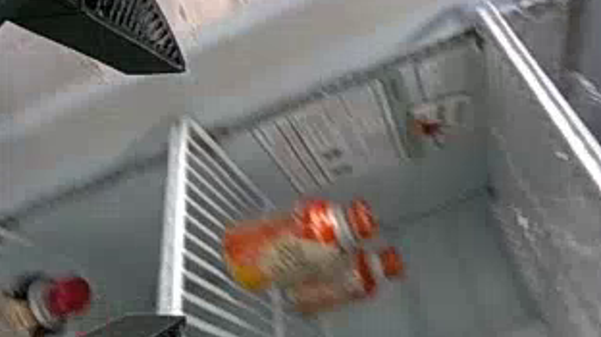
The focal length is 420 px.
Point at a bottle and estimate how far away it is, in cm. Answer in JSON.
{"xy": [282, 249], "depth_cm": 35.0}
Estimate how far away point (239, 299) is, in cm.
37.5
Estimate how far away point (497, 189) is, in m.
0.549
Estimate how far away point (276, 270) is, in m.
0.355
